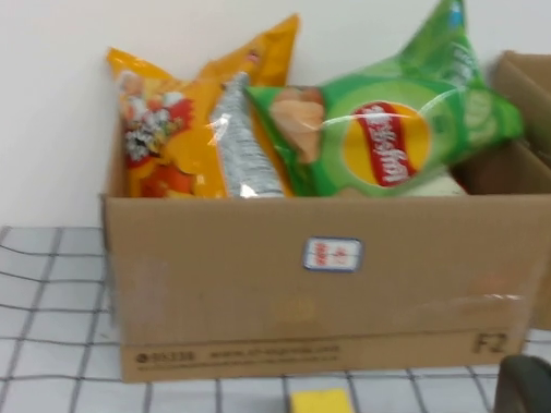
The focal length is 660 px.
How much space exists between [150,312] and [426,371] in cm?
21.1

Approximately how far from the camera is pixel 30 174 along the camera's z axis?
607 mm

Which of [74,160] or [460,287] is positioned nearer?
[460,287]

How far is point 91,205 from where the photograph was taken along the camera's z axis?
62.8 centimetres

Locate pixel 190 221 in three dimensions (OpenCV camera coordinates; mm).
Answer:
(-51, 9, 395)

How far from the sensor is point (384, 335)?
46.7 cm

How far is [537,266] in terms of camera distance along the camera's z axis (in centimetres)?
45.3

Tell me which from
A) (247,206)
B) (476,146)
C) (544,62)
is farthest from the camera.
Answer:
(544,62)

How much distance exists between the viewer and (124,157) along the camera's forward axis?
481 millimetres

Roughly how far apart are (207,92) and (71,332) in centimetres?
21.0

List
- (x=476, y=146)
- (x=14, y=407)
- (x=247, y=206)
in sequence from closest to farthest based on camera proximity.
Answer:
(x=247, y=206)
(x=14, y=407)
(x=476, y=146)

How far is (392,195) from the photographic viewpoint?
47.3 centimetres

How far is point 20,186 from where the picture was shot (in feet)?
2.003

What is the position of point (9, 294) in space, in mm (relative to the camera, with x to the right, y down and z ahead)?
(-215, 72, 540)

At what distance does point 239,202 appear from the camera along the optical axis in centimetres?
39.6

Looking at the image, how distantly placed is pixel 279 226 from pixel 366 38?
9.94 inches

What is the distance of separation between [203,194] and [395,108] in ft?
0.472

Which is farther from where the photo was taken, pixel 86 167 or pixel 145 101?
pixel 86 167

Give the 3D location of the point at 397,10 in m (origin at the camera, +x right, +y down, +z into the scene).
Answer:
(0.106, -0.170, 0.578)

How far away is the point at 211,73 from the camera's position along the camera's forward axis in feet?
1.743

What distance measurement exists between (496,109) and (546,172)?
0.187ft

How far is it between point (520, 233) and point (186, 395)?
252 mm

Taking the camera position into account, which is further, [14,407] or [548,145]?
[548,145]
